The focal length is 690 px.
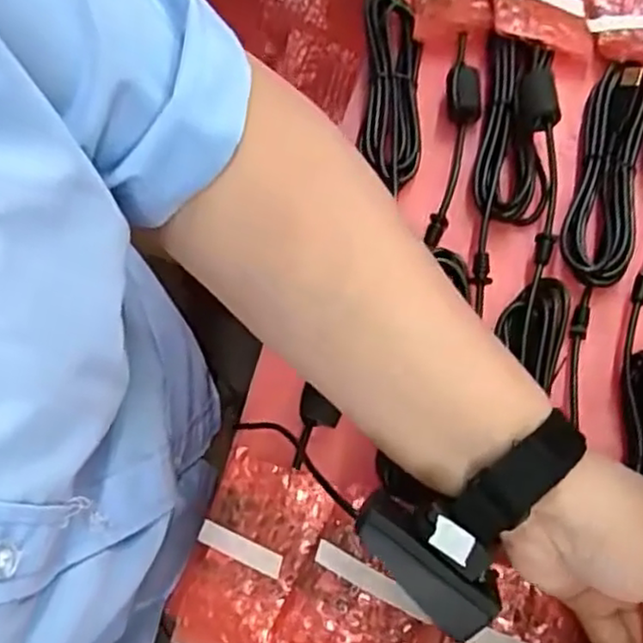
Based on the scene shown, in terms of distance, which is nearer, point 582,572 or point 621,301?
point 582,572

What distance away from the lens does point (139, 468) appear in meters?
0.350

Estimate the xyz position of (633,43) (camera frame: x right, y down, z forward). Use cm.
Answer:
(19.5, -17.0, 43.5)

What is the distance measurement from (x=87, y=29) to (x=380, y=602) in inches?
11.13

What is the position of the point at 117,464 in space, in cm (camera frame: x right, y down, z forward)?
(-9.8, 7.2, 34.1)

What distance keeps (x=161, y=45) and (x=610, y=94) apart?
0.945ft

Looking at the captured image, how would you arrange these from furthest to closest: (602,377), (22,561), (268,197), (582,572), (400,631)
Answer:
(602,377)
(400,631)
(268,197)
(582,572)
(22,561)

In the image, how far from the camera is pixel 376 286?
0.292 metres

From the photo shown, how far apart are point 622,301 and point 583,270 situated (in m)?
0.035

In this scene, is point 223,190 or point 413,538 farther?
point 223,190

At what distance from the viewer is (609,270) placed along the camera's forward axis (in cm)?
38.9

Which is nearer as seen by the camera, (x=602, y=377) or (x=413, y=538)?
(x=413, y=538)

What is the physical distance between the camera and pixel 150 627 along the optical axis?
0.509 m

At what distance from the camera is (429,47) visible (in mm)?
473

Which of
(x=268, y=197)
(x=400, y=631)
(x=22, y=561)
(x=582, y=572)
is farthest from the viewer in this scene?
(x=400, y=631)

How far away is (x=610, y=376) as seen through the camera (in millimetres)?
386

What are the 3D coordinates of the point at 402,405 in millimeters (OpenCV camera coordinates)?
(35, 37, 289)

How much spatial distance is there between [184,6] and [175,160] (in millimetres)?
59

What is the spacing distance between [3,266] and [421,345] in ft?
0.497

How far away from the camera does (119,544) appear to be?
31.7 cm

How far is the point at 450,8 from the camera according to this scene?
0.479m

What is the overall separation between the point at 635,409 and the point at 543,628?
0.133 metres

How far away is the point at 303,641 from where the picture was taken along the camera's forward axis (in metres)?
0.350
